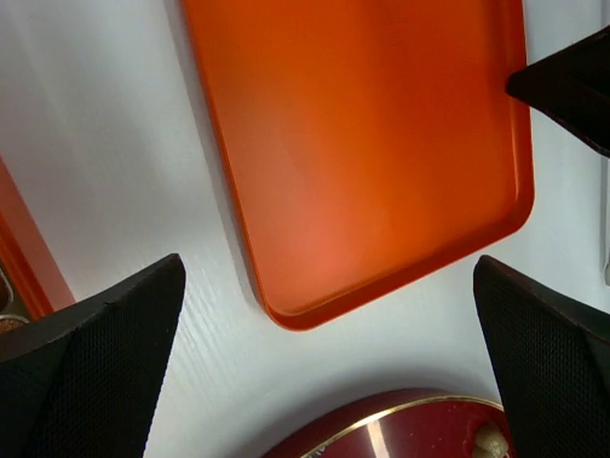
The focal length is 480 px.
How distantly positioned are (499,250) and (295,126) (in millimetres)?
165

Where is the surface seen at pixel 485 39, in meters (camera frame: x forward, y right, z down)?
(0.257, 0.103, -0.107)

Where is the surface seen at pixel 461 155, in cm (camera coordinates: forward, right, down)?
(26.8, 9.1, -4.2)

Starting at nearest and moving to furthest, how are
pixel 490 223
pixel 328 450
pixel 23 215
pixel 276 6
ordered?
pixel 23 215 < pixel 276 6 < pixel 328 450 < pixel 490 223

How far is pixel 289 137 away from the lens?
220mm

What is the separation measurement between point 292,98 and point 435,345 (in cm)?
17.6

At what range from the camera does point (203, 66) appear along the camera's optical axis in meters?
0.19

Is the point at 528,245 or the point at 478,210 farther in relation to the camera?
the point at 528,245

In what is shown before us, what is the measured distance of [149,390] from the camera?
4.86 inches

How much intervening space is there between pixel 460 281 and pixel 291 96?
158 millimetres

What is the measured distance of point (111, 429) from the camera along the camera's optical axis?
10.4 centimetres

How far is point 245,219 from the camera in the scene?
0.22m

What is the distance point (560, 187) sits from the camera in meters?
0.32

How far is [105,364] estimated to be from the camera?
0.10m

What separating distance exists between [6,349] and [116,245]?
123 mm

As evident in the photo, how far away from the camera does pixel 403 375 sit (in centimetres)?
28.7

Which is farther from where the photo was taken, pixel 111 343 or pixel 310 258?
pixel 310 258

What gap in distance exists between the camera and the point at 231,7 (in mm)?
196

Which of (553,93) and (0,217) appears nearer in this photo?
(0,217)

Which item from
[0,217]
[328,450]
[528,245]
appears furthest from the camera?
[528,245]

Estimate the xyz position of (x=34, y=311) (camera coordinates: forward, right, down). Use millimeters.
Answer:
(143, -78, 24)

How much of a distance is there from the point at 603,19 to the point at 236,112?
0.866ft

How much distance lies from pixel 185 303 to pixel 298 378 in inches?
2.99
